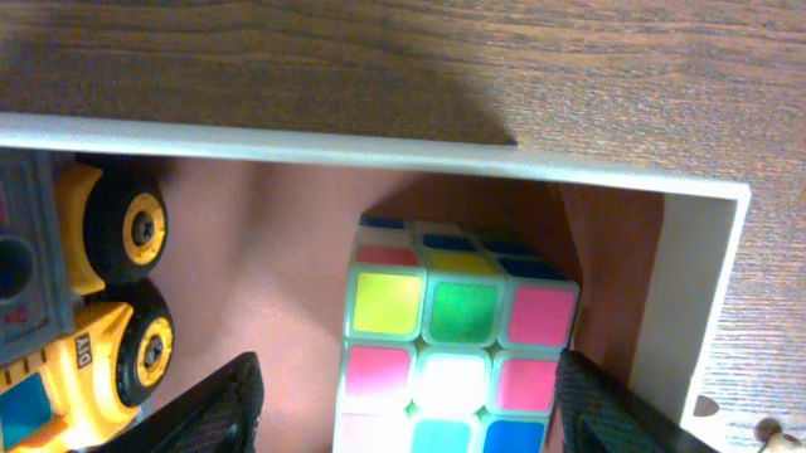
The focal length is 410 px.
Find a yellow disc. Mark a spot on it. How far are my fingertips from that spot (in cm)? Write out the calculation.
Where the fingertips would meet: pixel (398, 374), depth ≈ 9.5 cm
Yellow disc: pixel (146, 206), depth ≈ 11.4 cm
Ahead = object depth - fingertip depth = 11.4 - 9.5 = 1.9 cm
Right of the fingertips ≈ -7.1 cm
Down from the fingertips ≈ -4.0 cm
Straight-line distance = √(ahead² + right² + down²) = √(1.9² + (-7.1)² + (-4.0)²) = 8.4 cm
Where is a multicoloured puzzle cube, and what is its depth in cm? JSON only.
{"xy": [460, 310], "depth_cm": 9.6}
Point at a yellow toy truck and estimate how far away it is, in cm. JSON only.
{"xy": [85, 315], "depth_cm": 11.5}
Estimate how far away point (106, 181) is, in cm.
10.3
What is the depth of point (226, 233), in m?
0.144
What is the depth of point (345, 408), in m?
0.100
